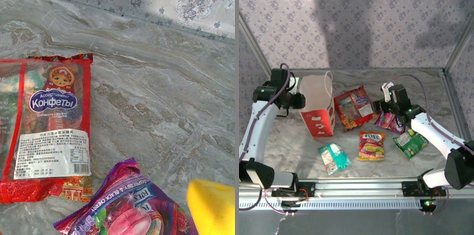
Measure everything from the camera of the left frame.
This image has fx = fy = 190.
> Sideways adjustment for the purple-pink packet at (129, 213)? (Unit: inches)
That's 1.7 in to the right.
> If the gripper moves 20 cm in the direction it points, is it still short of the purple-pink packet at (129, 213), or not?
No.
